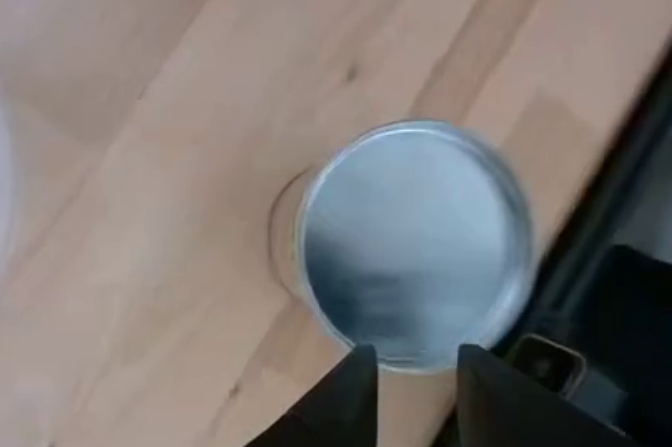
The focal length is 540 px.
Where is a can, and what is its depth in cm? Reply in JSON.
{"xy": [405, 243], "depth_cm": 15.2}
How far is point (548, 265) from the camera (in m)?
0.274
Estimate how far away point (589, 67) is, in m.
0.272
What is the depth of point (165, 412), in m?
0.230
